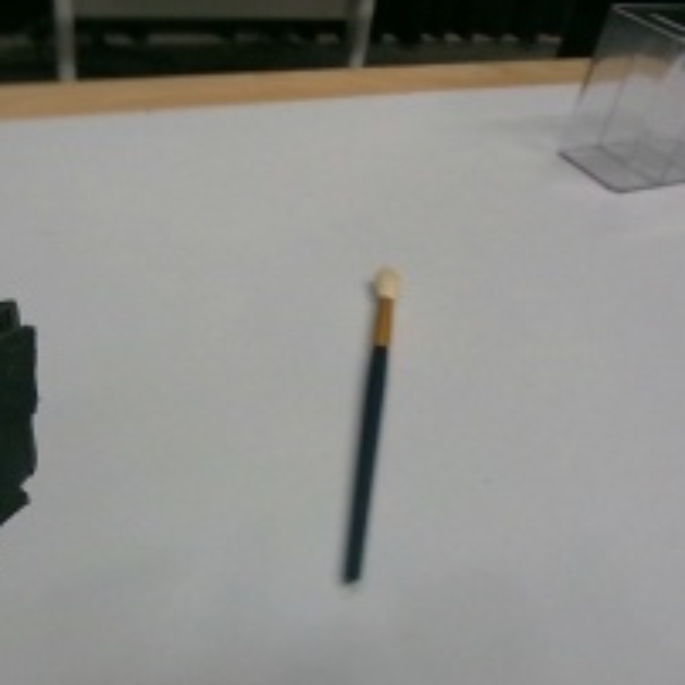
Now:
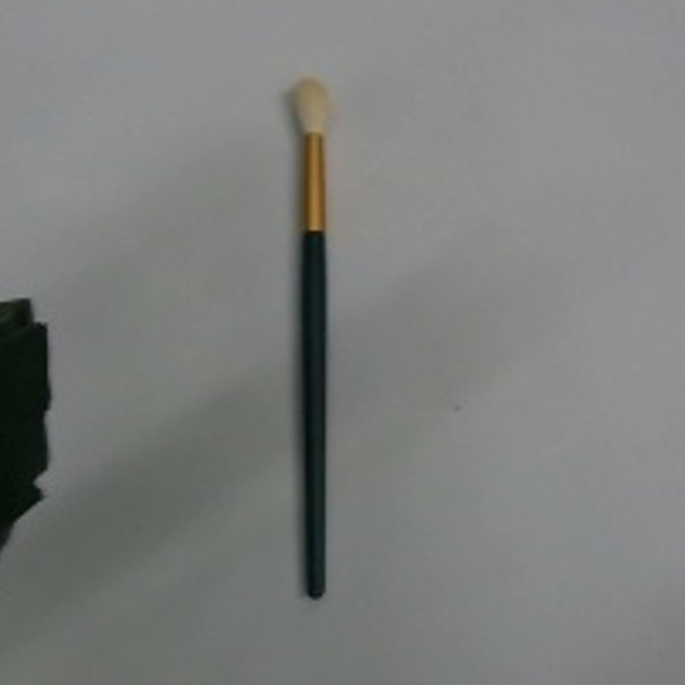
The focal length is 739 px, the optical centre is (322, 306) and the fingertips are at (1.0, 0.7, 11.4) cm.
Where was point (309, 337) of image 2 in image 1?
[370, 410]
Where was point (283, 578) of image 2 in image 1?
[321, 572]
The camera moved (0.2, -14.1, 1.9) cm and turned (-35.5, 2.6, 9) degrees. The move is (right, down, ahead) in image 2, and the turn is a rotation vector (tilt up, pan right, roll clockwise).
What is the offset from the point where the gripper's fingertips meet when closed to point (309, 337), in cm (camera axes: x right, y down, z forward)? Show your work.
In image 1: (370, 410)
Lens distortion: small
With the camera's turn undone = (370, 410) rotated by (35.5, -2.6, -9) degrees = (317, -84)
Shift in y = -84 - 337 = -421 px
Pixels from centre = -84 - 306 = -390 px
Depth = (focal length * move down - pixels from centre * move ahead) / shift = (739 * (-14.1) - (-390) * 1.9) / (-421) = (-10419.9 - (-741)) / (-421) = -9678.9 / (-421) = 23.0 cm
Right of the camera = (x - centre x) * depth / focal length = (309 - 322) * 23.0 / 739 = -0.4 cm
Down from the camera = (y - centre y) * depth / focal length = (337 - 306) * 23.0 / 739 = 1.0 cm
Offset = (right, down, depth) - fingertips = (-0.4, 1.0, 23.0) - (1.0, 0.7, 11.4) = (-1.4, 0.3, 11.6) cm
Would the fingertips close on that exact spot? no
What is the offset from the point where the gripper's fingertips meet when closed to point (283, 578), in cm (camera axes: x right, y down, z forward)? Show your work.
In image 1: (321, 572)
Lens distortion: small
With the camera's turn undone = (321, 572) rotated by (35.5, -2.6, -9) degrees = (291, 100)
Shift in y = 100 - 578 = -478 px
Pixels from centre = 100 - 306 = -206 px
Depth = (focal length * move down - pixels from centre * move ahead) / shift = (739 * (-14.1) - (-206) * 1.9) / (-478) = (-10419.9 - (-391.4)) / (-478) = -10028.5 / (-478) = 21.0 cm
Right of the camera = (x - centre x) * depth / focal length = (283 - 322) * 21.0 / 739 = -1.1 cm
Down from the camera = (y - centre y) * depth / focal length = (578 - 306) * 21.0 / 739 = 7.7 cm
Offset = (right, down, depth) - fingertips = (-1.1, 7.7, 21.0) - (1.0, 0.7, 11.4) = (-2.1, 7.0, 9.6) cm
Would the fingertips close on that exact spot? no
